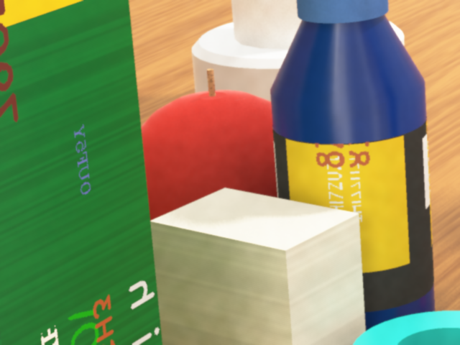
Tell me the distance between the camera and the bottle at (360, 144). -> About 53.8 cm from the camera.
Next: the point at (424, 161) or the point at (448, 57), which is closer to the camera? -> The point at (424, 161) is closest.
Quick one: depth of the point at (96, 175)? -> Depth: 40.5 cm.
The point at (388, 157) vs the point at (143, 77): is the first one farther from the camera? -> no
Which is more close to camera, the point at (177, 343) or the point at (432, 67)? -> It's the point at (177, 343).
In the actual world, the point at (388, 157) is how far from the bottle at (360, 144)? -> That's roughly 1.1 cm.
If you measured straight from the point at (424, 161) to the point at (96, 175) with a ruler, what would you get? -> Approximately 17.9 cm.
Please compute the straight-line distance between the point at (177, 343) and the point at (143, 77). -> 41.0 cm or so.
